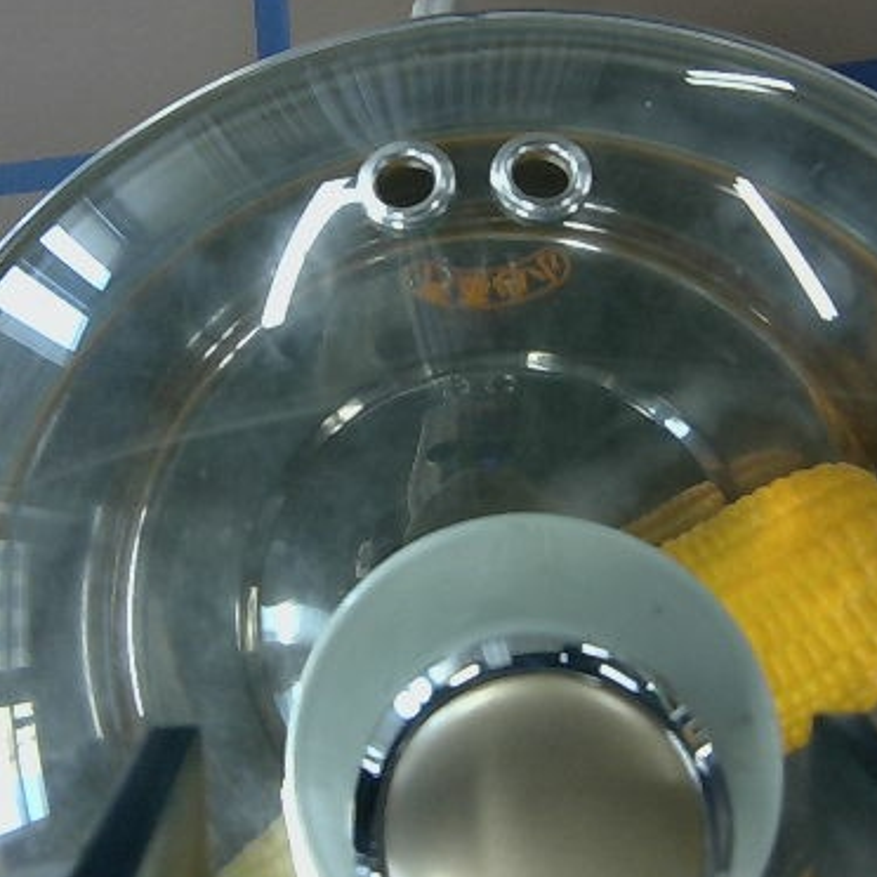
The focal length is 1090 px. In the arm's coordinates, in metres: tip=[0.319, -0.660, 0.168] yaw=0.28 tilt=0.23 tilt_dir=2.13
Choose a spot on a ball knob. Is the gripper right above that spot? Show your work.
Ball knob: at (545, 807)
Going straight down, the gripper lands at: (500, 751)
Error right in the picture ≈ 0.005 m
Error up in the picture ≈ 0.003 m
Picture right, in the arm's axes = (cos(yaw), sin(yaw)) = (cos(0.28), sin(0.28)) = (0.961, 0.276)
Picture up, in the arm's axes = (-sin(yaw), cos(yaw)) = (-0.276, 0.961)
Move = error right × picture right + error up × picture up = 0.005 × (0.961, 0.276) + 0.003 × (-0.276, 0.961) = (0.004, 0.004) m
New position = tip + move = (0.319, -0.660) + (0.004, 0.004) = (0.323, -0.656) m
Length of the move = √(0.004² + 0.004²) = 0.006 m
Lined up (within 0.02 m)? 0.006 < 0.02, so yes
